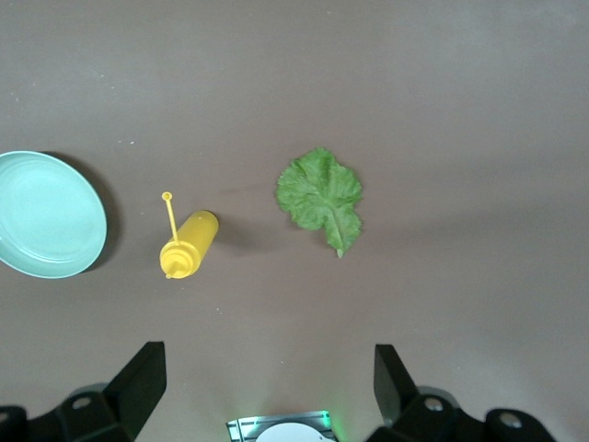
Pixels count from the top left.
Compare the depth of the spot at pixel (44, 107) and the spot at pixel (283, 377); which is closer to the camera?
Answer: the spot at pixel (44, 107)
Depth of the spot at pixel (386, 273) from the viewer? No need to be exact.
Answer: 58 cm
Need depth of the spot at pixel (478, 393) from the camera. No need to be exact.
Answer: 66 cm
Measure how far the spot at pixel (478, 393) and the spot at pixel (386, 273) are from each other. No need to be exact.
Answer: 31 cm
Can you tell how far the spot at pixel (40, 282) is from the camera? No need to be exact.
Answer: 59 cm
